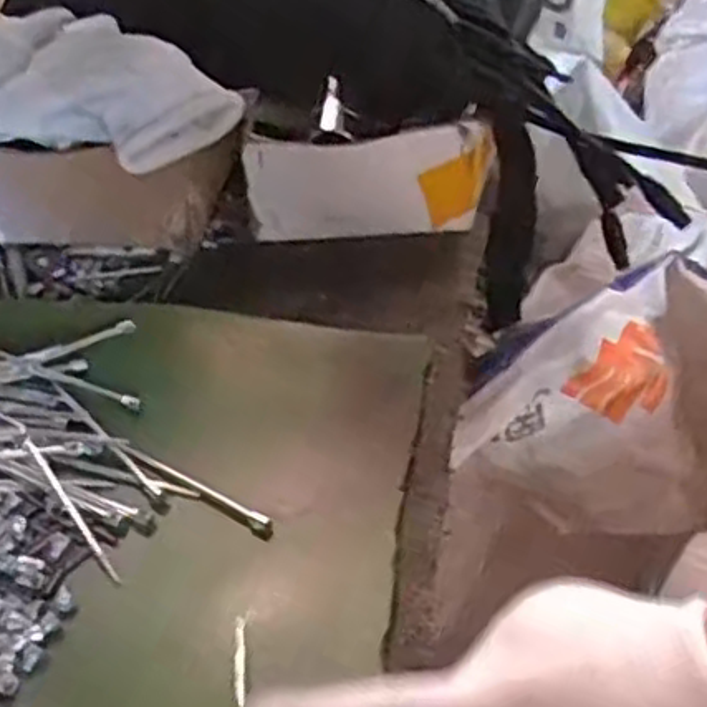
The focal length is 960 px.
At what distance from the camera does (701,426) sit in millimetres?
721

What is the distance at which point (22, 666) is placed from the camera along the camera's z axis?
345 mm

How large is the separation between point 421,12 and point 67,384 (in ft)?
0.83

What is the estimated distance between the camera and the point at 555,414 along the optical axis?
24.77 inches

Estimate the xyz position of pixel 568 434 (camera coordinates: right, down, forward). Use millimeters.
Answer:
(142, 54, 636)

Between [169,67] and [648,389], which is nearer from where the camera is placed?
[169,67]

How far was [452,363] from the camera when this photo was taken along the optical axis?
1.536 feet

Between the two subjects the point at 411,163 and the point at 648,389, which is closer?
the point at 411,163

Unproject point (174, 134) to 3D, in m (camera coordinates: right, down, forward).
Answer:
(-0.089, -0.108, 0.480)

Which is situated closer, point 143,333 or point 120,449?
point 120,449

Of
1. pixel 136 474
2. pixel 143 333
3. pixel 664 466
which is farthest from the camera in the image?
pixel 664 466

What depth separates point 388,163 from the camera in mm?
499

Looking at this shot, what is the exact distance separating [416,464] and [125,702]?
0.26 m

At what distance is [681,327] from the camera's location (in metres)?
0.72

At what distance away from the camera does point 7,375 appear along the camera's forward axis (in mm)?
450

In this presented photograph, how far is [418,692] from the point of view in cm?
29.1

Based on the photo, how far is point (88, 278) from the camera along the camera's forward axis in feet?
1.71

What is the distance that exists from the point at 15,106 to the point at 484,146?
0.24m

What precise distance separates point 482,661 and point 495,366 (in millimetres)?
300

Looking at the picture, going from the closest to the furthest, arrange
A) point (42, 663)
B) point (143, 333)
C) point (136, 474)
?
1. point (42, 663)
2. point (136, 474)
3. point (143, 333)

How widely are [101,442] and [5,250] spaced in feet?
0.57

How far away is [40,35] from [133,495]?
10.57 inches

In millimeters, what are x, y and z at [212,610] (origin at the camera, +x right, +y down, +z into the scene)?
(-87, 159, 588)
